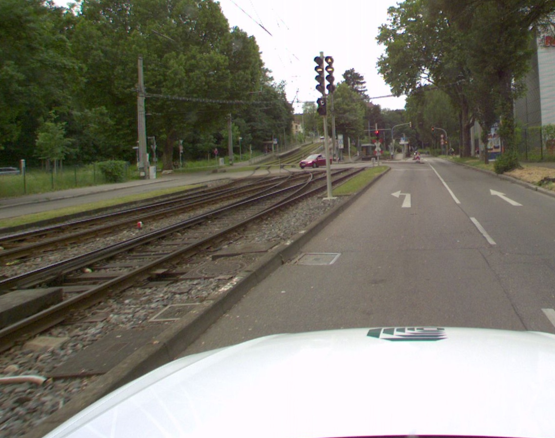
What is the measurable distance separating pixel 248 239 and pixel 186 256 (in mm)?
1389

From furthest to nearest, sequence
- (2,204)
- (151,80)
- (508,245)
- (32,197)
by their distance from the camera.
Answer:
(151,80), (32,197), (2,204), (508,245)

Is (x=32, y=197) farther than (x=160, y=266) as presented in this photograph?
Yes

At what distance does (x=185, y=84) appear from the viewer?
51516 mm

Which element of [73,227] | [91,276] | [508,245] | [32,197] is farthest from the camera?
[32,197]

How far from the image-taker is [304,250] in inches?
304

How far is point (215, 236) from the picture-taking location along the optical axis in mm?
9240

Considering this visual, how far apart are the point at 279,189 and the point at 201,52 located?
126 ft

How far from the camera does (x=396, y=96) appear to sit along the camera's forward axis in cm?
3865

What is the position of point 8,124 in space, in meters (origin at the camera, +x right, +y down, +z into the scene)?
(-13.86, -5.26, 29.54)

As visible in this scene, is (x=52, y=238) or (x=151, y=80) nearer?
(x=52, y=238)

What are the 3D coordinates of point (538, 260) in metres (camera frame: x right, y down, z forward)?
(3.48, 0.60, 5.86)

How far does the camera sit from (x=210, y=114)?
64706mm

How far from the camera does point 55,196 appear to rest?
30.0 metres

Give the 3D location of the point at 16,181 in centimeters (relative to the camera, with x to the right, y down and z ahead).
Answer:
(-1551, -265, 3472)

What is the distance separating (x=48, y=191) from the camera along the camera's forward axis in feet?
111

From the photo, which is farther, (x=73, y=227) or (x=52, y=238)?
(x=73, y=227)

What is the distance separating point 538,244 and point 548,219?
2.67 metres

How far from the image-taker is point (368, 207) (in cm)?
1270

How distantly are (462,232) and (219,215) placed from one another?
23.6 feet

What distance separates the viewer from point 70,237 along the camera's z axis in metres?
10.9

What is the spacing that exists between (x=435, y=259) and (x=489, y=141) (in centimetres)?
2846

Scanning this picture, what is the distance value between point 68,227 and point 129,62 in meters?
46.3
